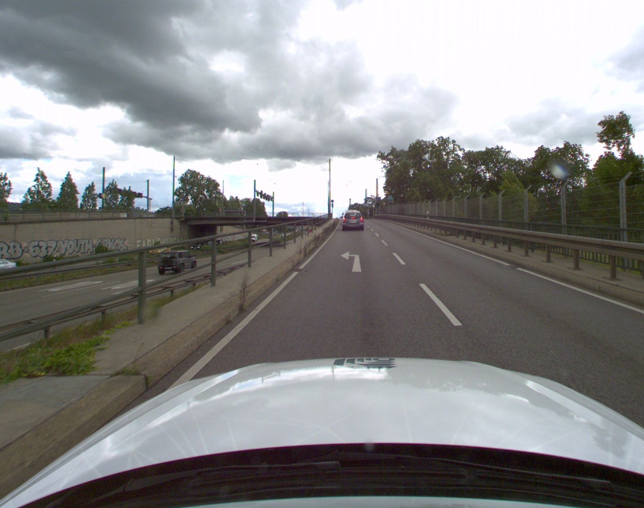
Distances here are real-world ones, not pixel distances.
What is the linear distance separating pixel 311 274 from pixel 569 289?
586 centimetres

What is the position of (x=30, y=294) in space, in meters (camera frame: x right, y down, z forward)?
(-14.59, 1.92, 20.98)

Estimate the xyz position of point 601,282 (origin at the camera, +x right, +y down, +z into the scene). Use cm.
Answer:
(563, 58, 709)

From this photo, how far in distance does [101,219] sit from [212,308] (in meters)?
56.2

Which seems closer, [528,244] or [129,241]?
[528,244]

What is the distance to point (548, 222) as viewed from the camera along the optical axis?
37.7ft

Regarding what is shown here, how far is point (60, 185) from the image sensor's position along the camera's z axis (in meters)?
63.8

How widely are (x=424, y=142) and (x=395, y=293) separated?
61.6 metres

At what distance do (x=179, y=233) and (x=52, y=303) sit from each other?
64.4 meters

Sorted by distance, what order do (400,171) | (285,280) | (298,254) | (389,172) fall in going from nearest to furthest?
(285,280)
(298,254)
(400,171)
(389,172)

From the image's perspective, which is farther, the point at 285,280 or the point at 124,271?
the point at 124,271

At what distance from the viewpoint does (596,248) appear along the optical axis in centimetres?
760

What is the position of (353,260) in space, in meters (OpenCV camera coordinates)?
(1.11, 0.19, 12.54)

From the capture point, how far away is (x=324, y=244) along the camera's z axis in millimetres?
18595

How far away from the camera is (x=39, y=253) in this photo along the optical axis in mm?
44580

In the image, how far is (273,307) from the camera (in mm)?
6582

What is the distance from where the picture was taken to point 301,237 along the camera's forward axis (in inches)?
822

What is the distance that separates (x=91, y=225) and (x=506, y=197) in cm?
5259

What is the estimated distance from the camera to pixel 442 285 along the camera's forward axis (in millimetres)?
7923

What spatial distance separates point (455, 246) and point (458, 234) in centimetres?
360

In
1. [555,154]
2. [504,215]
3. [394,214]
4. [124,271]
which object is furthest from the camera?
[555,154]

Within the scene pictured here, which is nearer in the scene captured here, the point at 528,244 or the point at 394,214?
the point at 528,244

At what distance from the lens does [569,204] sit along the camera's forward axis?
33.3 feet
